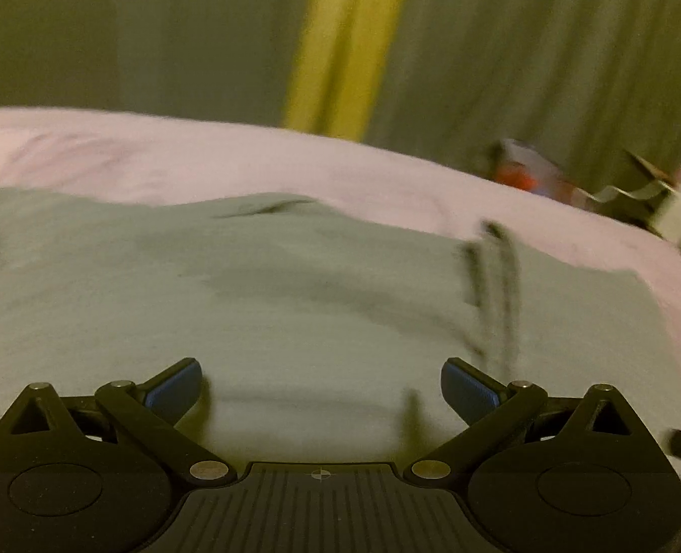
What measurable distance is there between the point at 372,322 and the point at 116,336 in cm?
14.4

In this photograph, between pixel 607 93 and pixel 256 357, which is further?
pixel 607 93

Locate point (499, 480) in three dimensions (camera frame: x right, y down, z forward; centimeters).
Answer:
(2.9, 3.7, 5.7)

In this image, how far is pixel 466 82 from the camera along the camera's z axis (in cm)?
98.3

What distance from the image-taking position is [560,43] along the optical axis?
2.943 feet

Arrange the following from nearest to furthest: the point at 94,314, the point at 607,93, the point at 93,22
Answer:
the point at 94,314
the point at 93,22
the point at 607,93

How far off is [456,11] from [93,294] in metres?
1.08

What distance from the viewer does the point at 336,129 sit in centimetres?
106.3

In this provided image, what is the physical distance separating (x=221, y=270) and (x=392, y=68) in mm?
945

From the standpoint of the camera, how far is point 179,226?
21.0cm

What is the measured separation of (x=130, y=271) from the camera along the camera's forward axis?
0.19 meters

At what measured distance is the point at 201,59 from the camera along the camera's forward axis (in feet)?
2.91

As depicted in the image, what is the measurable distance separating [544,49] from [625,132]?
1.786 ft

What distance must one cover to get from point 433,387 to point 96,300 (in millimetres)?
195

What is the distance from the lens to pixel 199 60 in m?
0.89

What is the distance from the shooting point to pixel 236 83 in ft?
3.11

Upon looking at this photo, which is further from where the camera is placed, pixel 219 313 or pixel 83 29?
pixel 83 29

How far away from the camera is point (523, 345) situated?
22.3 cm

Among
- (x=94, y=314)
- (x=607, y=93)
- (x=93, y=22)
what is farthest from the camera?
(x=607, y=93)

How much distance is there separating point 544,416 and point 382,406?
11.7 centimetres

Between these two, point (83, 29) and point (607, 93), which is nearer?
point (83, 29)

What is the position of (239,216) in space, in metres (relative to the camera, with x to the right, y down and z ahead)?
(-0.069, -0.042, 0.253)

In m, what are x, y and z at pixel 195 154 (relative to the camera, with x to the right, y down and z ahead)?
(-0.143, -0.122, 0.345)
